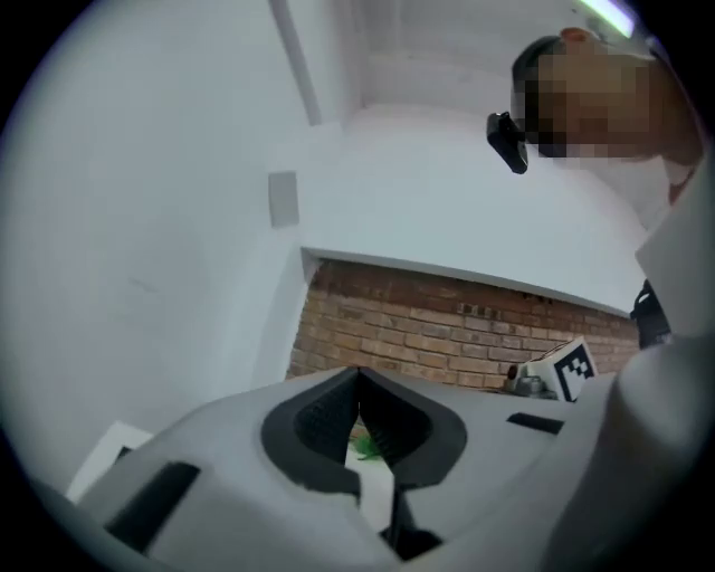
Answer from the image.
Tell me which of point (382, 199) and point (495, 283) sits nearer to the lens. point (495, 283)
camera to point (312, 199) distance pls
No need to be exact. roughly 733 mm
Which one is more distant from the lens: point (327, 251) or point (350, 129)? point (350, 129)
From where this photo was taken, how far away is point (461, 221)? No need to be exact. roughly 618 mm
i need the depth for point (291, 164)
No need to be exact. roughly 657 mm
